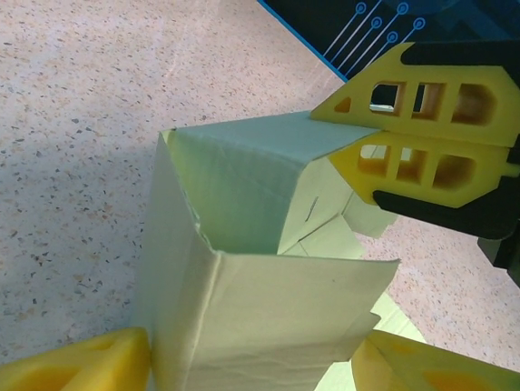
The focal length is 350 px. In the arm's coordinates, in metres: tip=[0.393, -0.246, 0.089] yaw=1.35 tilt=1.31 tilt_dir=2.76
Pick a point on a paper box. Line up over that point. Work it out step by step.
Paper box: pixel (257, 291)
Spot straight below the gripper: (250, 347)
Error right in the image ≈ -0.013 m
Error up in the image ≈ -0.001 m
Image right, in the arm's axes = (cos(yaw), sin(yaw)) = (cos(1.35), sin(1.35)) = (0.219, 0.976)
Image up, in the arm's axes = (-sin(yaw), cos(yaw)) = (-0.976, 0.219)
Move = error right · image right + error up · image up = -0.013 · (0.219, 0.976) + (-0.001) · (-0.976, 0.219) = (-0.002, -0.013) m
Target = tip + move = (0.393, -0.246) + (-0.002, -0.013) = (0.391, -0.259) m
Distance to move = √((-0.002)² + (-0.013)²) = 0.013 m
Lined up before moving (within 0.02 m)? 0.013 < 0.02, so yes
